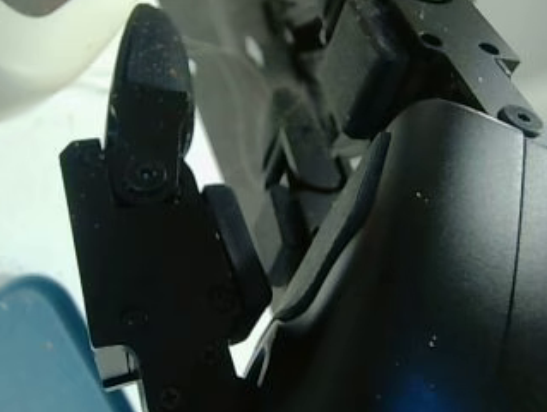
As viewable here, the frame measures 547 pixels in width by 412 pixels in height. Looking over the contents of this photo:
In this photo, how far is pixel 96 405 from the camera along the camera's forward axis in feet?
1.05

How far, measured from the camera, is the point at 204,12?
2335 mm

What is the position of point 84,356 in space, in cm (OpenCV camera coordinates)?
(-12.0, 9.5, 32.0)

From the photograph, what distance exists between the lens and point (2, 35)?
0.406ft

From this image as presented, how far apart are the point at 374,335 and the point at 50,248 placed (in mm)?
305

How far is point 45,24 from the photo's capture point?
135 millimetres

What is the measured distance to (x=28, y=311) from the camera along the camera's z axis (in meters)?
0.29

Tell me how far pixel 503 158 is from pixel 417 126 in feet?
0.04

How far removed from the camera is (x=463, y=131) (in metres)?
0.07

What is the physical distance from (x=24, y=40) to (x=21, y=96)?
0.046 ft

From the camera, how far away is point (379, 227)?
0.213 feet

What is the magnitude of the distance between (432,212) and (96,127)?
36.8cm

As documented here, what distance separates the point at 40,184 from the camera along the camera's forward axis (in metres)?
0.33

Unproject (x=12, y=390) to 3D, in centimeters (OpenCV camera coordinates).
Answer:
(-14.0, 9.9, 26.8)

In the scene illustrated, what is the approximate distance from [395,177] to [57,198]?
0.31 meters

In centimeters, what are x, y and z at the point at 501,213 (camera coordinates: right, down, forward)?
(2.9, 0.1, 6.7)

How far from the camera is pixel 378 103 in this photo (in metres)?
0.10
